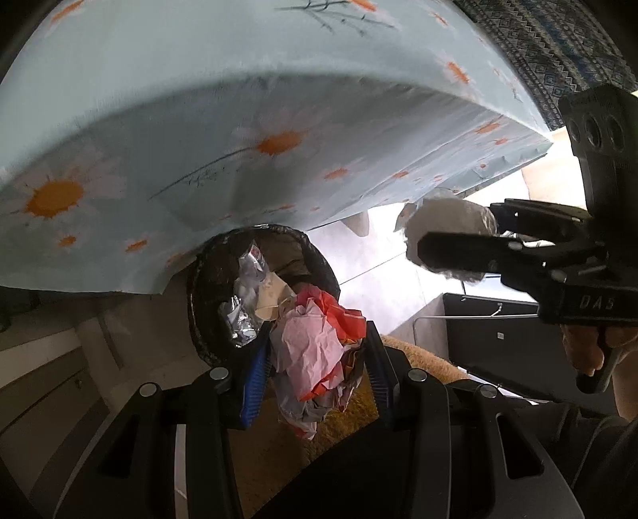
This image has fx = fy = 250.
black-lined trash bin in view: Yes
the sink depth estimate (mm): No sink visible
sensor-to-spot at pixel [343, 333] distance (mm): 98
